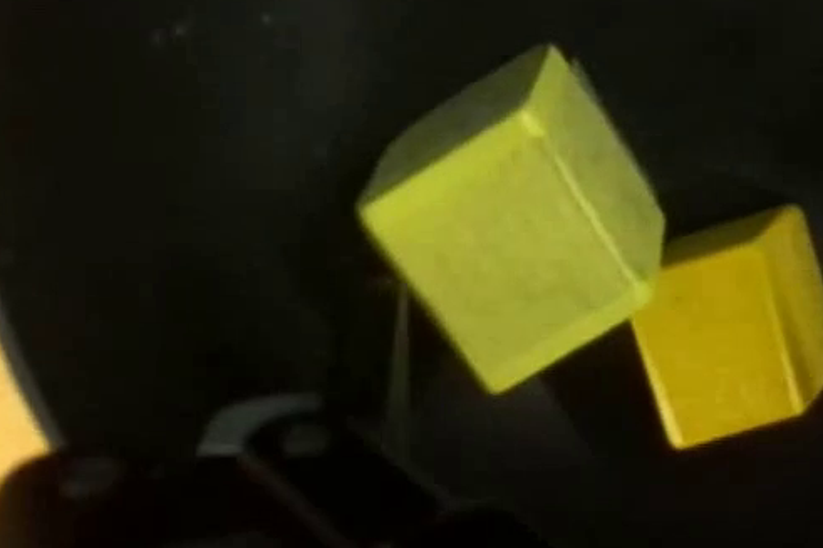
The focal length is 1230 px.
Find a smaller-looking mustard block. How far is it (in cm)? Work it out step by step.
Position in the image: (736, 324)
Endpoints: (706, 231), (764, 424)
Span in the image = √((764 - 706)² + (424 - 231)²) = 202 px
Actual span ≈ 2.8 cm
Depth = focal length · actual span / span in the image = 1230 · 2.8 / 202 = 17.0 cm
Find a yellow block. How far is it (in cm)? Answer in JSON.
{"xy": [513, 223], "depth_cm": 15.5}
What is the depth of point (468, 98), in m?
0.18
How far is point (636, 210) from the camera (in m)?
0.17
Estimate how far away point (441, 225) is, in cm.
15.6
